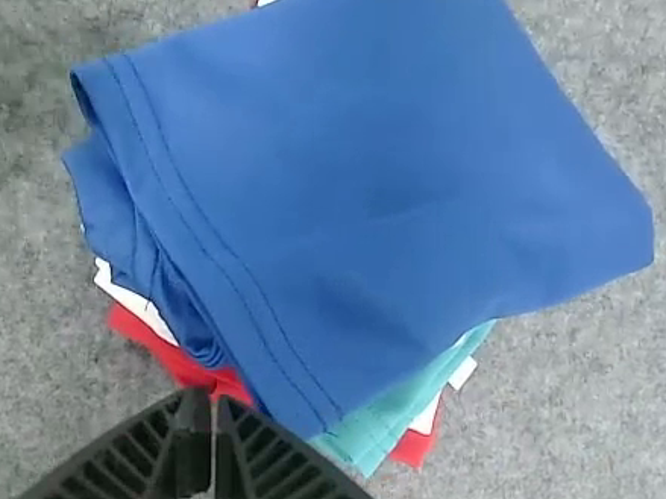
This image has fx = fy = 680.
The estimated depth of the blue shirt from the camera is 23 cm.
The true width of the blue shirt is 17 cm.
